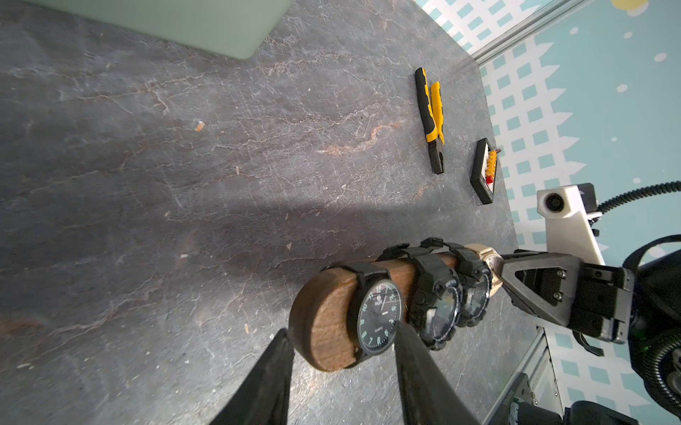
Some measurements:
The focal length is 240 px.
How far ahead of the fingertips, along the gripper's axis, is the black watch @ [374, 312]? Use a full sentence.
The forward distance from the fingertips along the tool axis to the black watch @ [374, 312] is 3.3cm.
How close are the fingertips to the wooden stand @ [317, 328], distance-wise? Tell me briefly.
Straight-line range from the fingertips to the wooden stand @ [317, 328]: 2.7cm.
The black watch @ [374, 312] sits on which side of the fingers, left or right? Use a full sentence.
The black watch @ [374, 312] is positioned to the gripper's right.
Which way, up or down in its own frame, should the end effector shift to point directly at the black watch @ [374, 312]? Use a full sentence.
To aim directly at the black watch @ [374, 312], the end effector must shift, in its own frame, down.
